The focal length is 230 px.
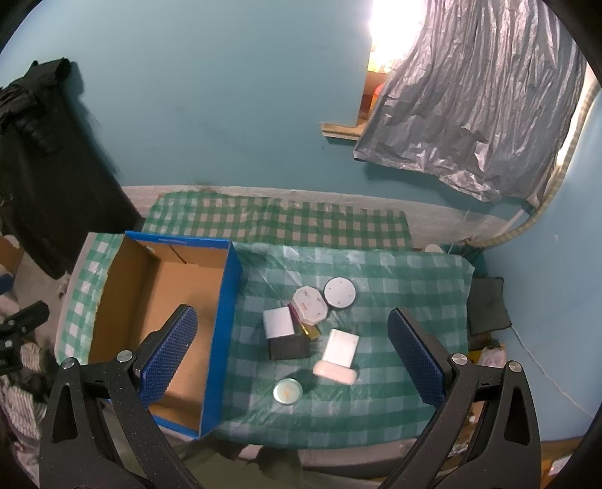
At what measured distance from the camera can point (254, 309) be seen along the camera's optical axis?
15.94 inches

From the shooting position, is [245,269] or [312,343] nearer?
[312,343]

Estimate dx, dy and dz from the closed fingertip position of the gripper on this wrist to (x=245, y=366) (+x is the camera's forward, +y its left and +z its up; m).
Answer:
(0.223, 0.079, -0.174)

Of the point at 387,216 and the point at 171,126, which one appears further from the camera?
the point at 387,216

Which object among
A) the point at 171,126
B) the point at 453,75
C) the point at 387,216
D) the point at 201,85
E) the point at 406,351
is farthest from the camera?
the point at 387,216

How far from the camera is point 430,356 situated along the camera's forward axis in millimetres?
69

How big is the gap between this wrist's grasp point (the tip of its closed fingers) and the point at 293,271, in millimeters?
316

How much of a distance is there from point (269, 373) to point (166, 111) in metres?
0.810

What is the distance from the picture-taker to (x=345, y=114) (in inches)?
23.59

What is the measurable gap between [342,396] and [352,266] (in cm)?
24.9

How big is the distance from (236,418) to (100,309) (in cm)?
29.5

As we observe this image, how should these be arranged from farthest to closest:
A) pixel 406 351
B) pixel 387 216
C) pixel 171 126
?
pixel 387 216
pixel 171 126
pixel 406 351

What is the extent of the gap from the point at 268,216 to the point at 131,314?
0.617 m

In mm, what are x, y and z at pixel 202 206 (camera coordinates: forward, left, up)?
(938, 382, 160)

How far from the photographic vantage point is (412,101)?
1.573 feet

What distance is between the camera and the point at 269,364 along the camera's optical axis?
0.355 meters

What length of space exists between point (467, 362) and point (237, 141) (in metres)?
0.812

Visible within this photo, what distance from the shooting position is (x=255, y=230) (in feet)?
2.820

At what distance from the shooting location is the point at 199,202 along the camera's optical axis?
0.942m

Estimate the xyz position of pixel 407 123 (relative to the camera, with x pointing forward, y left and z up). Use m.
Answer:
(0.547, -0.337, 0.347)

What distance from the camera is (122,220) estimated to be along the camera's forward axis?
1.008m

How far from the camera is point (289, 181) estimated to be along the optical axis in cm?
87.9

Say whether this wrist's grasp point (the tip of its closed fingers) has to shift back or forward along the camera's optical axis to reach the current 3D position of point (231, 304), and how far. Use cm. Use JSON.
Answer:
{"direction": "forward", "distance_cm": 24.7}

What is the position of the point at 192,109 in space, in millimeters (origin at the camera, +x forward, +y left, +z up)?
(608, 317, 431)

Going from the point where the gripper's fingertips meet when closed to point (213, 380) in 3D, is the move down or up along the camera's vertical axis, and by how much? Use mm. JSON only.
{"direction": "down", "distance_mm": 157}

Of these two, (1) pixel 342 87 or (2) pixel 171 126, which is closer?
(1) pixel 342 87

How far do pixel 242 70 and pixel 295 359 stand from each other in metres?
0.699
